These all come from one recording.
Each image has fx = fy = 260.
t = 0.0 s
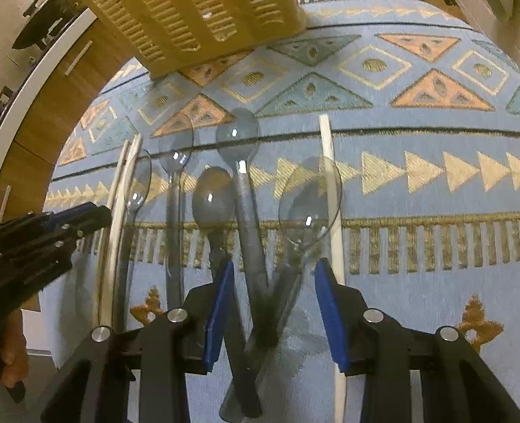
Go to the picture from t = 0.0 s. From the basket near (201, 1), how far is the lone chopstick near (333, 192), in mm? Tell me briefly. approx 197 millimeters
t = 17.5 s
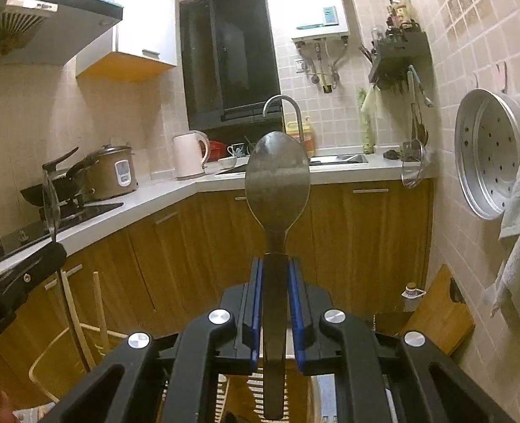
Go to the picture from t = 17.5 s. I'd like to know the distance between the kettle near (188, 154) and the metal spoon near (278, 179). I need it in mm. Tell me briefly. About 1252 millimeters apart.
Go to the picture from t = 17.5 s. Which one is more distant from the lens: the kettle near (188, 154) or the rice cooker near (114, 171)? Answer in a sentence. It's the kettle.
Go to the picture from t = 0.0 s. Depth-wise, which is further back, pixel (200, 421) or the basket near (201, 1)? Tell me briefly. Looks like the basket near (201, 1).
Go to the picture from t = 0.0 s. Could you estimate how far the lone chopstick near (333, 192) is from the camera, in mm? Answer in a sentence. The camera is 150 millimeters from the lone chopstick near (333, 192).
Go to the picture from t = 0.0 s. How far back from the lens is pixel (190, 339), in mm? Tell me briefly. Close to 70 millimeters.
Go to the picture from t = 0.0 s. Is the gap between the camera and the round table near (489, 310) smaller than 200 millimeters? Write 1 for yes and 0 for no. 1
